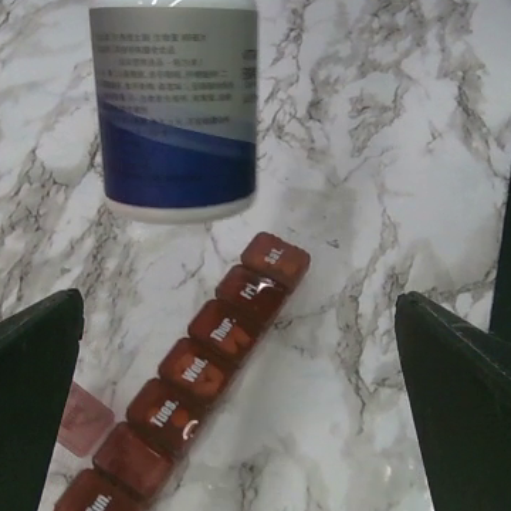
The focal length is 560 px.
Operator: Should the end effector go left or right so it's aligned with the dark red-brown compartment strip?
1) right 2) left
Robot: 2) left
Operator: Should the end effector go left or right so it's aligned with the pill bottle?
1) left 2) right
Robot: 1) left
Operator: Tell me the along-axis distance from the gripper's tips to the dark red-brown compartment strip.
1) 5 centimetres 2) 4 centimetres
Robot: 1) 5 centimetres
